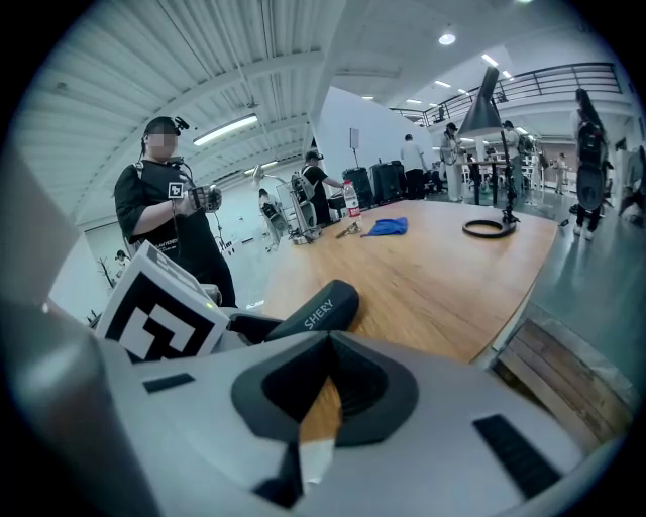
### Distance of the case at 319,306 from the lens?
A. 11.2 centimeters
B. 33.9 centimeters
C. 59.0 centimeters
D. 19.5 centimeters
D. 19.5 centimeters

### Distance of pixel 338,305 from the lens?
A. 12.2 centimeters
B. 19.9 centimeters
B. 19.9 centimeters

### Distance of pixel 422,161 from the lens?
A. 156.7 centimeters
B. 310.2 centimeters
B. 310.2 centimeters

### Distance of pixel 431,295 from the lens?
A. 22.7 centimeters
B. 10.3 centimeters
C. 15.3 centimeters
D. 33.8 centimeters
A. 22.7 centimeters

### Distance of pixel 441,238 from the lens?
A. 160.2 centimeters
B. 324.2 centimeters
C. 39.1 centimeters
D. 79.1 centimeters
C. 39.1 centimeters

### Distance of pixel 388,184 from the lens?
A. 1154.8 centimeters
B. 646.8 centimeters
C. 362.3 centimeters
C. 362.3 centimeters

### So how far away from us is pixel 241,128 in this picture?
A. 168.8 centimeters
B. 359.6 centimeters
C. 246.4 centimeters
C. 246.4 centimeters

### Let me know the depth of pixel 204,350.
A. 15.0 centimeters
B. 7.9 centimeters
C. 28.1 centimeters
B. 7.9 centimeters

